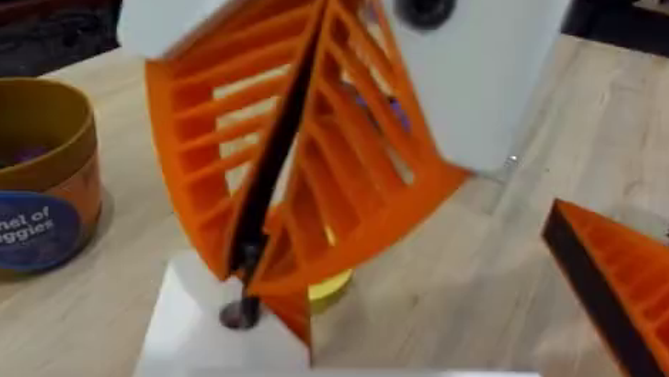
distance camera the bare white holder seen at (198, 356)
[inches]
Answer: 4.7 inches or so.
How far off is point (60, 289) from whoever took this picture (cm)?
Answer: Point (60, 289) sits about 36.4 centimeters away.
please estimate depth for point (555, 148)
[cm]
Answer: Roughly 57.7 centimeters from the viewpoint.
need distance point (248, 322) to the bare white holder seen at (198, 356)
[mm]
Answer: Somewhere around 18 millimeters.
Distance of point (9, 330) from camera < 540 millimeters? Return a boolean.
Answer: true
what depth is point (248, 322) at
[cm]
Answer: Looks like 13.4 centimeters.
